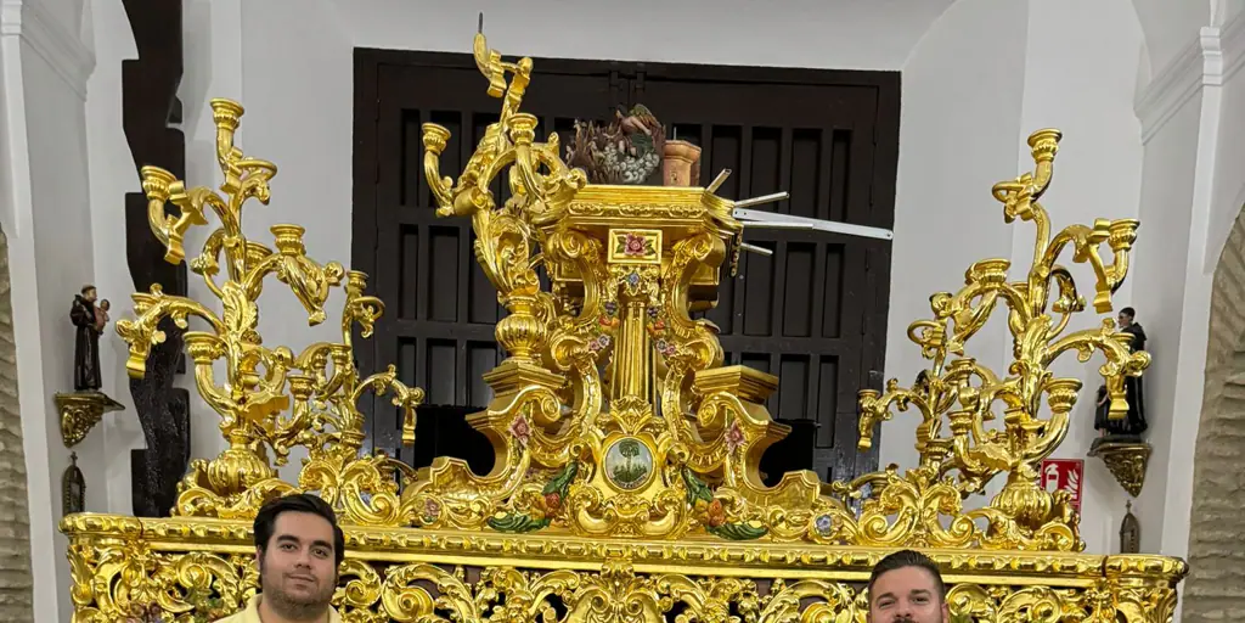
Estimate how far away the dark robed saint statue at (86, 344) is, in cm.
315.8
